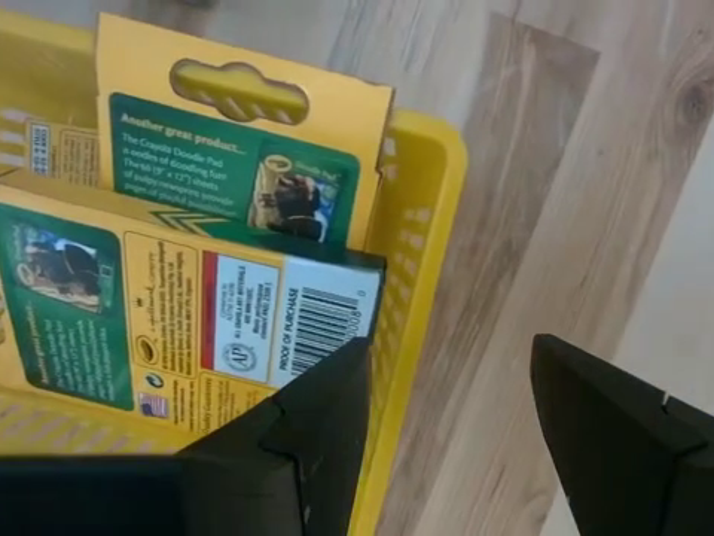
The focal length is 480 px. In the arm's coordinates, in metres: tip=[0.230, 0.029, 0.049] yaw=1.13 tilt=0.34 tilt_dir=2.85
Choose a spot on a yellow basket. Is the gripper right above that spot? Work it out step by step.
Yellow basket: pixel (12, 60)
Spot straight below the gripper: (452, 324)
Offset right in the picture ≈ -0.113 m
Offset up in the picture ≈ 0.074 m
Picture right, in the arm's axes = (cos(yaw), sin(yaw)) = (cos(1.13), sin(1.13)) = (0.427, 0.904)
Picture up, in the arm's axes = (-sin(yaw), cos(yaw)) = (-0.904, 0.427)
Move = offset right × picture right + offset up × picture up = -0.113 × (0.427, 0.904) + 0.074 × (-0.904, 0.427) = (-0.115, -0.071) m
Goal = tip + move = (0.230, 0.029) + (-0.115, -0.071) = (0.115, -0.042) m
Distance to move = √((-0.115)² + (-0.071)²) = 0.135 m
Lined up (within 0.02 m)? 0.135 ≥ 0.02, so no
